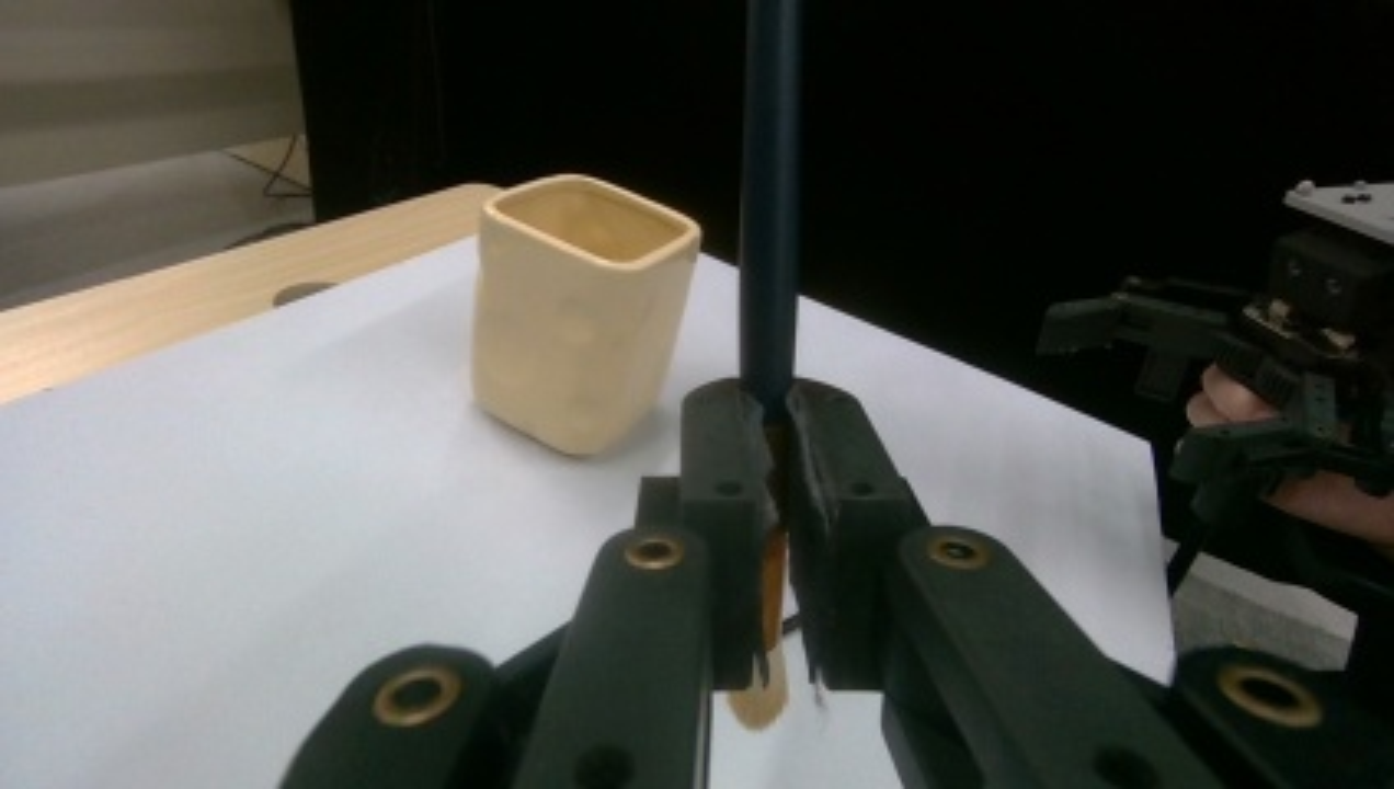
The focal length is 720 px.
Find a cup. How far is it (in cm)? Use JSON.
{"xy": [553, 287], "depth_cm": 29.9}
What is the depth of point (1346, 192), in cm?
29.9
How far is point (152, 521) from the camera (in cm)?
27.1
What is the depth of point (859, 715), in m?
0.277
